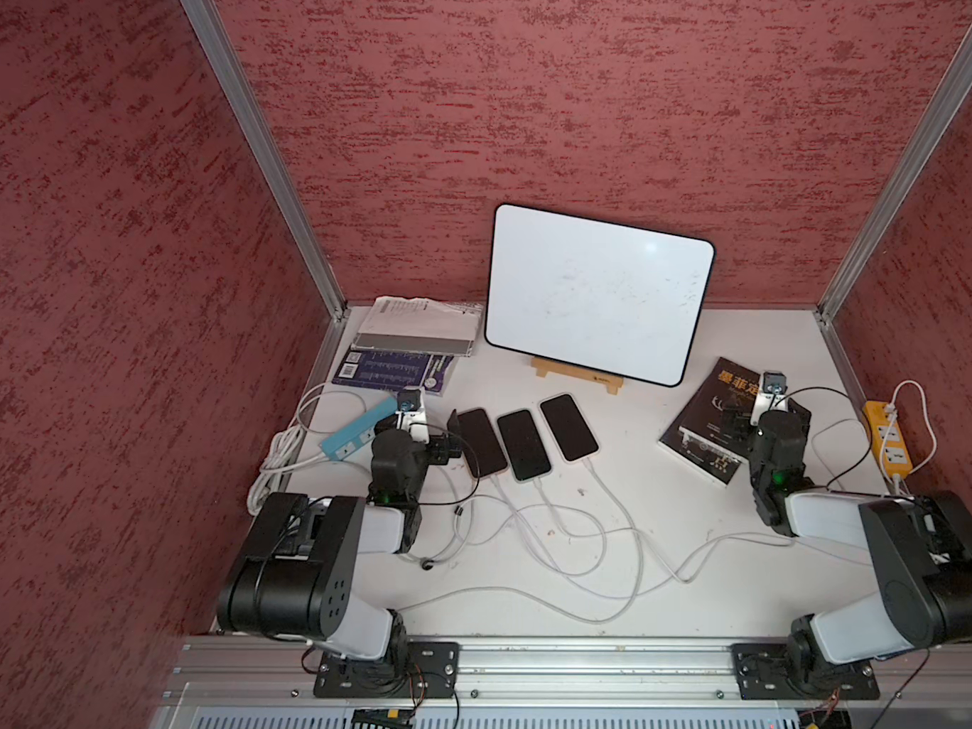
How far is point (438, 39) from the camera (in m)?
0.817
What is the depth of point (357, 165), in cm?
98.8
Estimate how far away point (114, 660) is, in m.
0.651
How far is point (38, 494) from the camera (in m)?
0.555
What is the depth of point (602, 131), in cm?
93.6
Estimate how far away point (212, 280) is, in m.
0.828
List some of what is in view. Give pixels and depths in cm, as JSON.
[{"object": "white board with black frame", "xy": [618, 300], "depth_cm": 98.3}, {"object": "white power strip cord", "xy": [891, 409], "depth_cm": 101.6}, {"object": "white coiled cable left edge", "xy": [277, 461], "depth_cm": 98.0}, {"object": "purple and grey booklet", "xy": [405, 343], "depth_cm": 111.3}]
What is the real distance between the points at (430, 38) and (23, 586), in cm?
87.0
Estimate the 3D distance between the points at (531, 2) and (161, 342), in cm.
73.3
